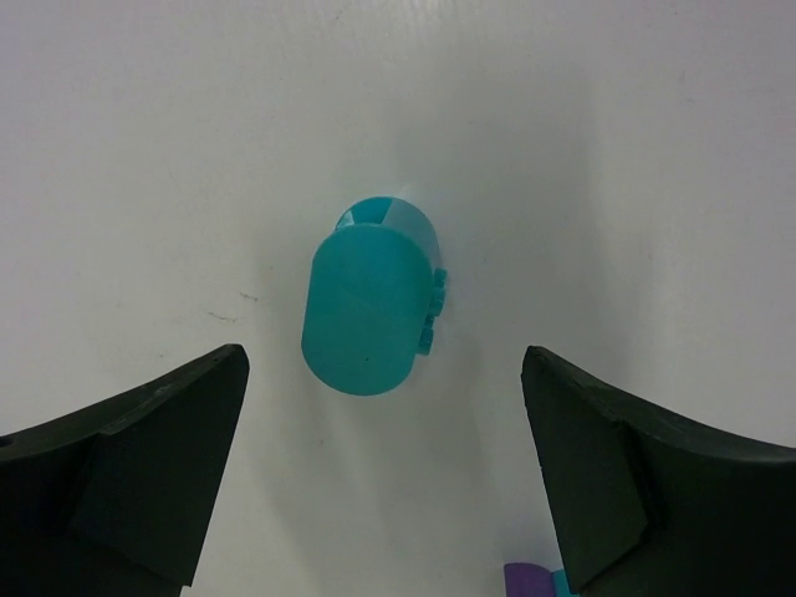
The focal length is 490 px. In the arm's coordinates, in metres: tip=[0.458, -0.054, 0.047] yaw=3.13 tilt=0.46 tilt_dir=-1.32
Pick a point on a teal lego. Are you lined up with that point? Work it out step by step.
Teal lego: at (370, 305)
Spot straight below the gripper: (385, 347)
Error right in the image ≈ -0.005 m
Error up in the image ≈ 0.015 m
Image right, in the arm's axes = (cos(yaw), sin(yaw)) = (cos(3.13), sin(3.13)) = (-1.000, 0.012)
Image up, in the arm's axes = (-sin(yaw), cos(yaw)) = (-0.012, -1.000)
Move = error right × image right + error up × image up = -0.005 × (-1.000, 0.012) + 0.015 × (-0.012, -1.000) = (0.005, -0.015) m
Target = tip + move = (0.458, -0.054) + (0.005, -0.015) = (0.463, -0.069) m
Length of the move = √(0.005² + (-0.015)²) = 0.016 m
Lined up (within 0.02 m)? 0.016 < 0.02, so yes
